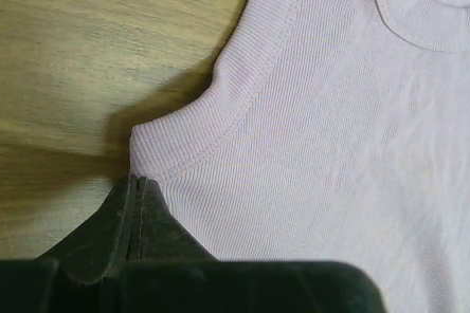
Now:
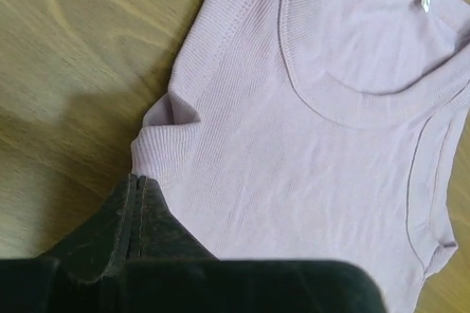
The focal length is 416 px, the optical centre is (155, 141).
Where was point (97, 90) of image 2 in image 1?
out of view
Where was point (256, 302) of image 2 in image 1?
on the gripper
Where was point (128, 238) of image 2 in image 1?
on the gripper
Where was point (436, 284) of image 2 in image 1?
out of view
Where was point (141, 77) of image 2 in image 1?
out of view
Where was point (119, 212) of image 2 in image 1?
on the gripper
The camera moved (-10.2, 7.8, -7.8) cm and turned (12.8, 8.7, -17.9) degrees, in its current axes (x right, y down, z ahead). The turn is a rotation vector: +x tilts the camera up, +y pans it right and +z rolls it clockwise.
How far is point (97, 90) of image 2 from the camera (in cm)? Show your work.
In image 1: out of view, so can't triangulate
Depth ~ 18.8 cm
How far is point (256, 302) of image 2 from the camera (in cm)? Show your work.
In image 1: it moves with the camera, so can't triangulate
Depth ~ 3.2 cm
